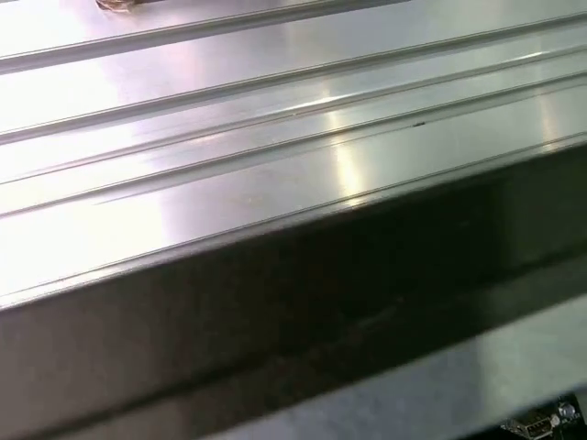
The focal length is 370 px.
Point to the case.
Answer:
(302, 303)

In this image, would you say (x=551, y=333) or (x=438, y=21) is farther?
(x=438, y=21)

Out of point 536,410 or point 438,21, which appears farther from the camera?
point 438,21

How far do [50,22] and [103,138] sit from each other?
0.230 ft

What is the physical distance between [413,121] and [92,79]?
0.583ft

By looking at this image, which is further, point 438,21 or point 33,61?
point 438,21

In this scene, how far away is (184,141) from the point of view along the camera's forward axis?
0.629 feet

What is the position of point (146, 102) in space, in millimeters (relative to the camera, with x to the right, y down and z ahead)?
(-78, -66, 195)

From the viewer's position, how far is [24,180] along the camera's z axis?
17.8cm

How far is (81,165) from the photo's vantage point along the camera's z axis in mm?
183

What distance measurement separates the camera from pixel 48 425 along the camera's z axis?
0.509 feet

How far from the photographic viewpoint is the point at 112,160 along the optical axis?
0.18 m

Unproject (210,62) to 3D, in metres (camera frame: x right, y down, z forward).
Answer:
(-0.045, -0.090, 0.203)

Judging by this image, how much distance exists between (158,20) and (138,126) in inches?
2.47

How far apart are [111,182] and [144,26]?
0.297 ft

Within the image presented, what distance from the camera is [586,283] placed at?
0.20m

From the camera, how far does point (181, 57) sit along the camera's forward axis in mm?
201

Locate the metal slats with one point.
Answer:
(275, 156)

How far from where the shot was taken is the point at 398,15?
0.22 m
